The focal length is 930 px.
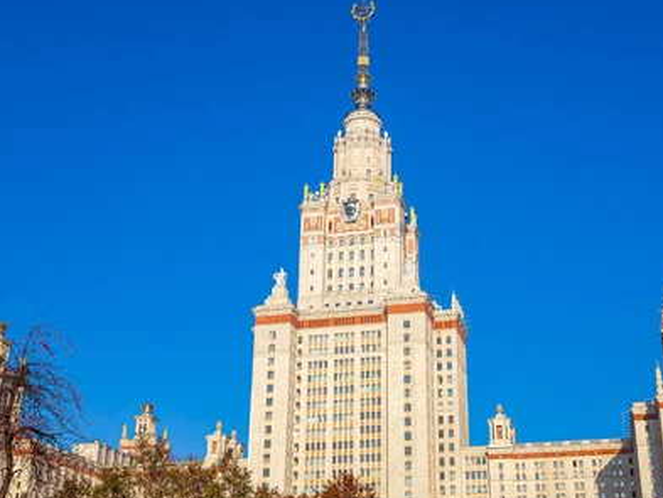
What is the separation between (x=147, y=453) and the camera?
56.4 metres

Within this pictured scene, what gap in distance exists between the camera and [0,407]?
3179 cm

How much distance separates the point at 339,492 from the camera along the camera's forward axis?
67.7 metres

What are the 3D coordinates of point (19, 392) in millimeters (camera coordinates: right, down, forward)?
(-10288, 4743, 31353)

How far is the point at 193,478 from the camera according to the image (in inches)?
2195

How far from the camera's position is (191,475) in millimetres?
55900

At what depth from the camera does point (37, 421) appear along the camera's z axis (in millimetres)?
31288

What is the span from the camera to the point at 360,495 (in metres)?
70.5

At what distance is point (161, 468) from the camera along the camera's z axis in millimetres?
55348

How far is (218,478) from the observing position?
6369 centimetres
